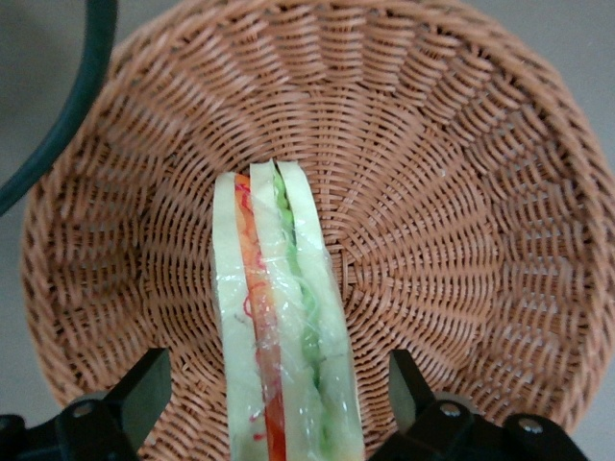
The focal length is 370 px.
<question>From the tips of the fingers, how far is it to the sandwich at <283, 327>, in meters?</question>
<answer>About 0.029 m</answer>
